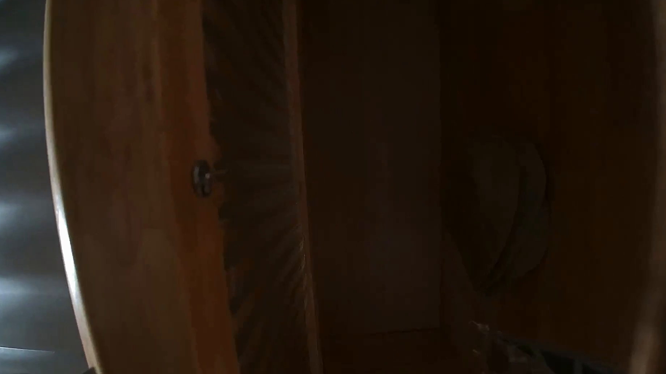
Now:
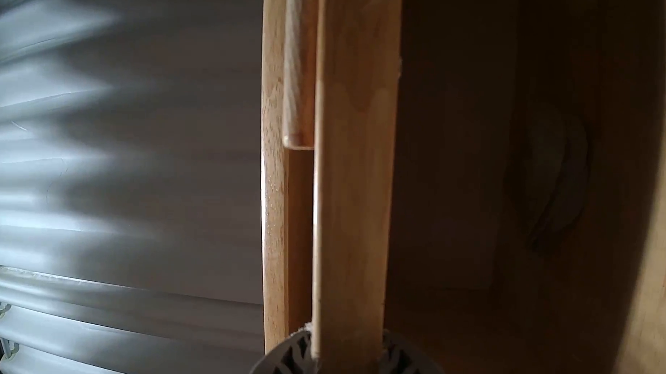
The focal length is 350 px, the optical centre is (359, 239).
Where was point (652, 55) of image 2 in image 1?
[631, 53]
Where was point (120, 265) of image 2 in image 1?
[37, 328]
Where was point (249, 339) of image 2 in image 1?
out of view
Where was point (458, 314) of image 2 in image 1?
[411, 370]
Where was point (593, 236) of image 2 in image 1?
[563, 282]
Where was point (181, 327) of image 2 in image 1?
out of view
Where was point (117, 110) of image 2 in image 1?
[16, 157]
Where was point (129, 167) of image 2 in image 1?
[34, 218]
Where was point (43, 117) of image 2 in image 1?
out of view
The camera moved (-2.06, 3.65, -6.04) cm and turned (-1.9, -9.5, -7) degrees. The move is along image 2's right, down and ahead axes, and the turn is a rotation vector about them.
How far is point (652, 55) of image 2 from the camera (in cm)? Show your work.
Same point in image 1: (631, 53)
Lens distortion: too large to triangulate
Estimated depth ≈ 16.4 cm
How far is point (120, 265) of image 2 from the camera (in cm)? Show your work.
Same point in image 1: (37, 328)
Lens distortion: too large to triangulate
Estimated depth ≈ 111.7 cm
